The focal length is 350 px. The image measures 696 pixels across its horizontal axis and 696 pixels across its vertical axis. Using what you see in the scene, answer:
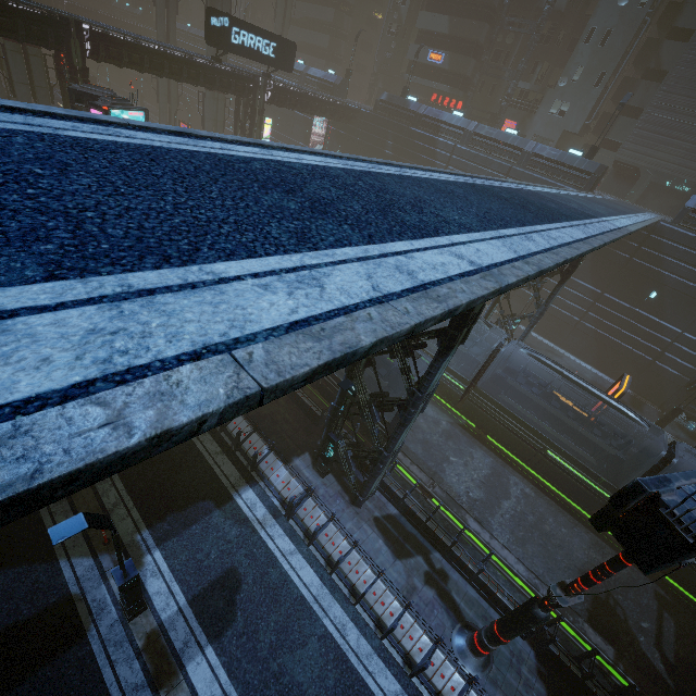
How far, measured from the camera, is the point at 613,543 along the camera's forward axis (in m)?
17.8

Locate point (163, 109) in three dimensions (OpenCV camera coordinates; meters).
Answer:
(-23.16, -29.99, 43.72)

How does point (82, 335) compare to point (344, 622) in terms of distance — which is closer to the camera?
point (82, 335)

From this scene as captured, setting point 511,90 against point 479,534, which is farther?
point 511,90

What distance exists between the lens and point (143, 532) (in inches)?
456

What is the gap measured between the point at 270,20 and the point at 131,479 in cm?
9055

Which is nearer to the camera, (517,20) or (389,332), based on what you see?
(389,332)

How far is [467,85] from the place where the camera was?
41625 mm

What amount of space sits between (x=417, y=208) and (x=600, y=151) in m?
45.2

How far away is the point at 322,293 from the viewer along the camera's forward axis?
7.84 feet

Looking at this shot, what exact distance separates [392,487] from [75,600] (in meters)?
10.8

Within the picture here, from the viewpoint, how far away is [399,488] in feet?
49.5

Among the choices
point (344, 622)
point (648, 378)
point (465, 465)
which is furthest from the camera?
point (648, 378)

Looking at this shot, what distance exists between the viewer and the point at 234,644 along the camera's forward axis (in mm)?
10016

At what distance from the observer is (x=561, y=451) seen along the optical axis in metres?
17.6

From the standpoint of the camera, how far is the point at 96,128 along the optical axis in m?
3.94

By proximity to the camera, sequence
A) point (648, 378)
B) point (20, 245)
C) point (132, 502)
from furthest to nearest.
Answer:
point (648, 378) > point (132, 502) > point (20, 245)

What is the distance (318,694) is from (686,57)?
162ft

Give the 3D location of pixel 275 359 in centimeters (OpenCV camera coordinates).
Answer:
(-35, 5, 167)

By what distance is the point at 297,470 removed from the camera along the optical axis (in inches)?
588

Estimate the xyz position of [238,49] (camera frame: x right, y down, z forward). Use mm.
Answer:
(-8038, -21955, 25594)

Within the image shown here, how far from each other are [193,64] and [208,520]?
31.2 meters

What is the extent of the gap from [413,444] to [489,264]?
16708mm
